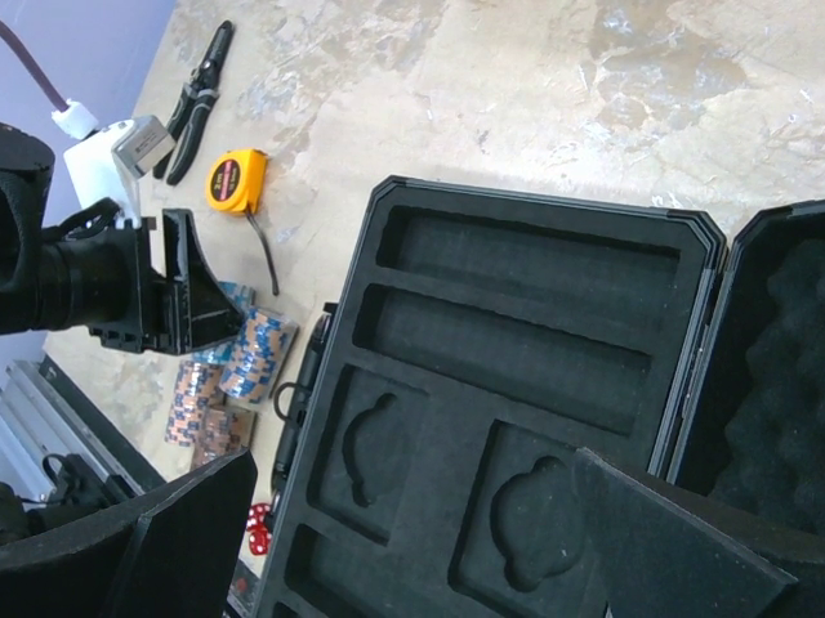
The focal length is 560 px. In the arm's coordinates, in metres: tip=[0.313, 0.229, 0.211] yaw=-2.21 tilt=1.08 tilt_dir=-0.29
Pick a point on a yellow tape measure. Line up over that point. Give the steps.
Yellow tape measure: at (236, 179)
Going straight down, the gripper lands at: (606, 453)
Gap right in the image ≈ -0.293 m
Gap up in the image ≈ 0.237 m
Image right, in the arm's axes = (cos(yaw), sin(yaw)) = (cos(-2.21), sin(-2.21)) = (-0.597, -0.803)
Image up, in the arm's axes = (-sin(yaw), cos(yaw)) = (0.803, -0.597)
Move = gap right × image right + gap up × image up = -0.293 × (-0.597, -0.803) + 0.237 × (0.803, -0.597) = (0.365, 0.094) m
Goal = tip + move = (0.313, 0.229) + (0.365, 0.094) = (0.678, 0.323) m
Length of the move = √(0.365² + 0.094²) = 0.377 m
Lined up before moving (within 0.02 m)? 0.377 ≥ 0.02, so no
